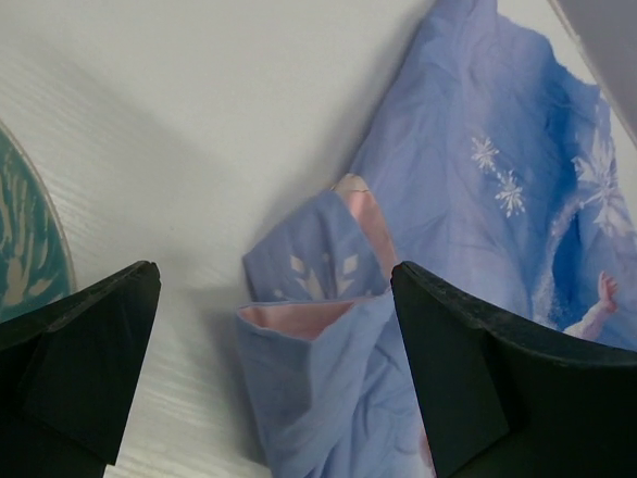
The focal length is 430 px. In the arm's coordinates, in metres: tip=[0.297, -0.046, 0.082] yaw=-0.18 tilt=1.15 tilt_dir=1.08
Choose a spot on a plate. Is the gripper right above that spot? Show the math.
Plate: at (4, 252)
Going straight down, the gripper lands at: (198, 276)
Error right in the image ≈ -0.080 m
Error up in the image ≈ 0.007 m
Image right, in the arm's axes = (cos(yaw), sin(yaw)) = (cos(-0.18), sin(-0.18)) = (0.984, -0.179)
Image up, in the arm's axes = (-sin(yaw), cos(yaw)) = (0.179, 0.984)
Move = error right × image right + error up × image up = -0.080 × (0.984, -0.179) + 0.007 × (0.179, 0.984) = (-0.077, 0.021) m
Goal = tip + move = (0.297, -0.046) + (-0.077, 0.021) = (0.220, -0.025) m
Distance to move = √((-0.077)² + 0.021²) = 0.080 m
Lined up (within 0.02 m)? 0.080 ≥ 0.02, so no
